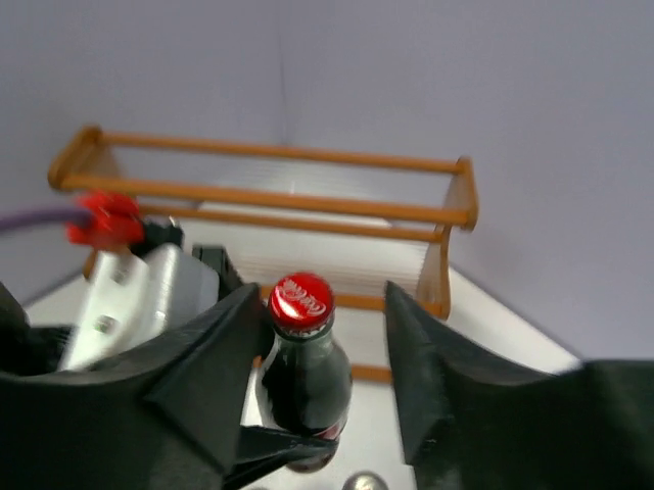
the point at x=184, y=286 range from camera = 14 centimetres.
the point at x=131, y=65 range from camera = 60 centimetres.
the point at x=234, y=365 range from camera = 11 centimetres.
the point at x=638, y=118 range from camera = 42 centimetres.
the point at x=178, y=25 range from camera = 62 centimetres.
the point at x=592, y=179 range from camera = 49 centimetres.
